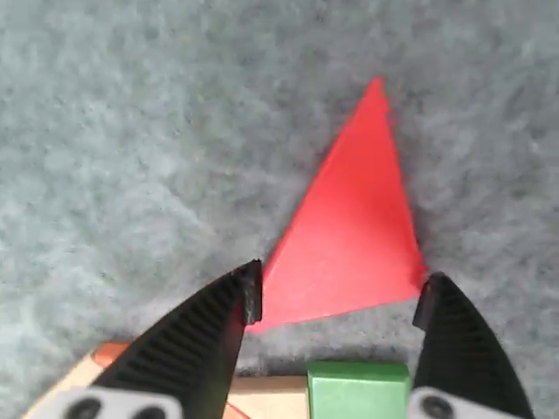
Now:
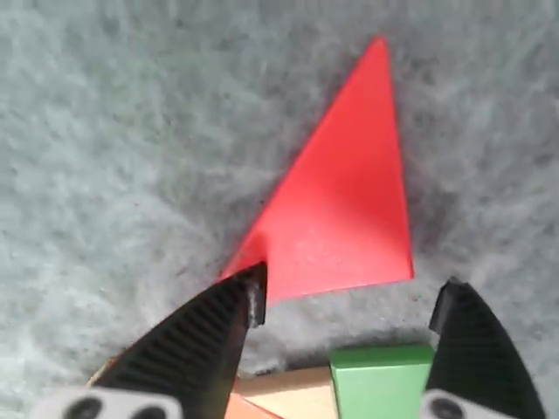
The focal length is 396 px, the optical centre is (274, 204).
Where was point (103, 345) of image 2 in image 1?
[97, 328]
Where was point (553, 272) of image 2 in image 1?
[529, 305]
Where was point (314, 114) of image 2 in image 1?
[318, 129]
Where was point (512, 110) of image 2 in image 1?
[495, 144]
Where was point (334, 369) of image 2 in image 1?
[311, 378]
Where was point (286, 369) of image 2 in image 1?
[266, 375]
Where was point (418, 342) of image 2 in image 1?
[395, 361]
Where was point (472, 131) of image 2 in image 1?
[458, 159]
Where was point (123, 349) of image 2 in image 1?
[115, 334]
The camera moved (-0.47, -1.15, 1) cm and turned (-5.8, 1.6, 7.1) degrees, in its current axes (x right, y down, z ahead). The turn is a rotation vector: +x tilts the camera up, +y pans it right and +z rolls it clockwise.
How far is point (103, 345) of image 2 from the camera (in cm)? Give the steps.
In image 1: (97, 328)
Lens distortion: small
Corrected for the turn = (97, 328) rotated by (5.8, -1.6, -7.1) degrees = (103, 308)
Disparity in y = 308 - 345 = -37 px
Pixels from centre = 308 - 204 = 104 px
Depth = (focal length * move down - pixels from centre * move ahead) / disparity = (396 * (-1.15) - 104 * 1) / (-37) = (-455.4 - 104) / (-37) = -559.4 / (-37) = 15.1 cm
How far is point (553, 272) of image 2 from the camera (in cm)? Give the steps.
In image 1: (529, 305)
Lens distortion: small
Corrected for the turn = (529, 305) rotated by (5.8, -1.6, -7.1) degrees = (517, 232)
Disparity in y = 232 - 272 = -40 px
Pixels from centre = 232 - 204 = 28 px
Depth = (focal length * move down - pixels from centre * move ahead) / disparity = (396 * (-1.15) - 28 * 1) / (-40) = (-455.4 - 28) / (-40) = -483.4 / (-40) = 12.1 cm
